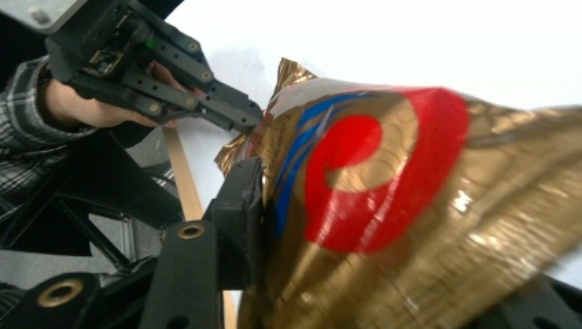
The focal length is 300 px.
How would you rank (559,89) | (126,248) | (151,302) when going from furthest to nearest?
1. (126,248)
2. (559,89)
3. (151,302)

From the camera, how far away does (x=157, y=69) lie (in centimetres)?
21.7

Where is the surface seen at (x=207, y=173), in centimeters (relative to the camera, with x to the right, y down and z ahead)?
(-6.2, 0.7, 22.4)

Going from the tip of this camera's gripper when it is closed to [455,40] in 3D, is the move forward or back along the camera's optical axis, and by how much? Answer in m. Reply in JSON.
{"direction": "forward", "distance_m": 0.047}

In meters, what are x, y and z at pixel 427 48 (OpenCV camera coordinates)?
(0.077, -0.065, 0.166)

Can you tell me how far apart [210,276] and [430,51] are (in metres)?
0.17

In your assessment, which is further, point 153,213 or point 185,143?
point 153,213

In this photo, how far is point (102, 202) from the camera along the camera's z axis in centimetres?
40.7

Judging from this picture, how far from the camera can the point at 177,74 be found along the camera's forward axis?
0.20m

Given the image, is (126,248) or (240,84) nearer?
(240,84)

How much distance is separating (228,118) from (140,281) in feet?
0.46

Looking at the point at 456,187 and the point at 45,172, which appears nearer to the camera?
the point at 456,187

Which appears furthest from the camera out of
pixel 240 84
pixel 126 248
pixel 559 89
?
pixel 126 248

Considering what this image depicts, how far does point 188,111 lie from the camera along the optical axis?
0.642 feet

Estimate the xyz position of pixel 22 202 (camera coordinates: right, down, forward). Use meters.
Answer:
(-0.296, 0.042, 0.327)

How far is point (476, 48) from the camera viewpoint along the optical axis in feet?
0.50

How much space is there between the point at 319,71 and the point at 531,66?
11.5 centimetres

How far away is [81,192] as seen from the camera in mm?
381

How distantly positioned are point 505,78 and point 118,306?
0.562 feet

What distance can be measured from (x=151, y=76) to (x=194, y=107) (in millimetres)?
54

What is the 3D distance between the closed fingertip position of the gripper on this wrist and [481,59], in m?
0.11

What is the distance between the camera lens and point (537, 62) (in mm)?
134

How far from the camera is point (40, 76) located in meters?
0.27

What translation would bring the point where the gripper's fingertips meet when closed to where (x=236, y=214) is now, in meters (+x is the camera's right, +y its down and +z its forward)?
(-0.023, 0.006, -0.036)

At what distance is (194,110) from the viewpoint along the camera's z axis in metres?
0.19

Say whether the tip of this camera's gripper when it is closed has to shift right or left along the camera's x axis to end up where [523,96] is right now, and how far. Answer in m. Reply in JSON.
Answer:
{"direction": "right", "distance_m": 0.095}

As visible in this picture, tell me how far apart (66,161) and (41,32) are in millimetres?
227
